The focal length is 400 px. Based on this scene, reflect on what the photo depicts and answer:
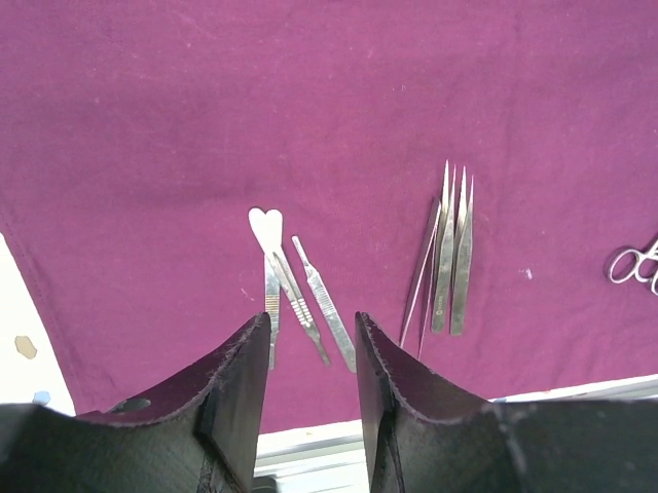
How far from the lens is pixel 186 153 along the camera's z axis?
22.7cm

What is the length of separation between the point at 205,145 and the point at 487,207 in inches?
7.21

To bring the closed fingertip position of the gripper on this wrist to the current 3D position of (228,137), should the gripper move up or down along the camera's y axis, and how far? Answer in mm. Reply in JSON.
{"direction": "up", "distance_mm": 88}

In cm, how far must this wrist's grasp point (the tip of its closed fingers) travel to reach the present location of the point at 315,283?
12.6

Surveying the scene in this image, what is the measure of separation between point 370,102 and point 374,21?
1.62 inches

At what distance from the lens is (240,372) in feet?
0.30

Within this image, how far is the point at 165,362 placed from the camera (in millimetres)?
284

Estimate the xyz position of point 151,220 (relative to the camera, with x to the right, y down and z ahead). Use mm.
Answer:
(-111, -18, 240)

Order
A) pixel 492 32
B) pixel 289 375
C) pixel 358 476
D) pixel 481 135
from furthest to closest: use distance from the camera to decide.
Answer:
pixel 358 476
pixel 289 375
pixel 481 135
pixel 492 32

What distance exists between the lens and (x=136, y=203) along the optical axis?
0.23 m

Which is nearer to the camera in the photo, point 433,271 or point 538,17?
point 538,17

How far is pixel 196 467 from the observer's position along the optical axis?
0.206 feet

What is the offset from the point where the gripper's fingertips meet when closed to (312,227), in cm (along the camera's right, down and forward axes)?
(-0.7, -3.9, 10.8)

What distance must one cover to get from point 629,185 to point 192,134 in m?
0.29

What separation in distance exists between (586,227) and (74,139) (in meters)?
0.33

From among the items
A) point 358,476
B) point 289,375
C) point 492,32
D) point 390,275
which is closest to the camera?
point 492,32

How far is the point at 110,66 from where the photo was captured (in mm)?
204

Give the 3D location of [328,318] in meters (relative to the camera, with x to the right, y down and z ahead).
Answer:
(-0.005, 0.049, 0.287)

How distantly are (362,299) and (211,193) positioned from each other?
124mm

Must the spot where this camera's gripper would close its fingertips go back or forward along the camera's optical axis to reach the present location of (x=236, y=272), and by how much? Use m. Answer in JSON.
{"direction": "forward", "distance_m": 0.114}

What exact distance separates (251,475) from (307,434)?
24.7 centimetres

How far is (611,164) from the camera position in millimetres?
266

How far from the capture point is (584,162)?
10.37 inches

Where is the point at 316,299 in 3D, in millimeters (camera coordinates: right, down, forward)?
(-14, 34, 279)

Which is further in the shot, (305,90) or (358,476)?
(358,476)

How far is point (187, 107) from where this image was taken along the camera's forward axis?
0.22m

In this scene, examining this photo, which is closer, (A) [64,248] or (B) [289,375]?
(A) [64,248]
